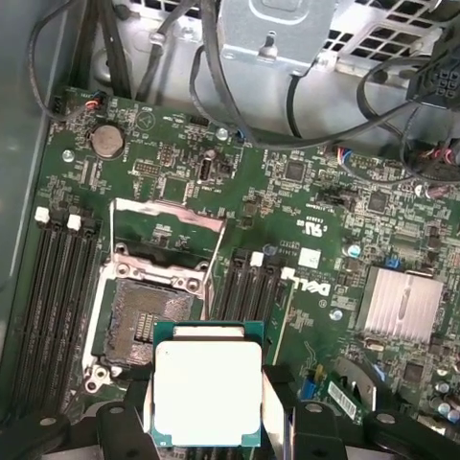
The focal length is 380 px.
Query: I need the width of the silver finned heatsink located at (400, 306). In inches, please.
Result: 1.9 inches, roughly.
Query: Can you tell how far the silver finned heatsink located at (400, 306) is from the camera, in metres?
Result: I'd say 0.244 metres.
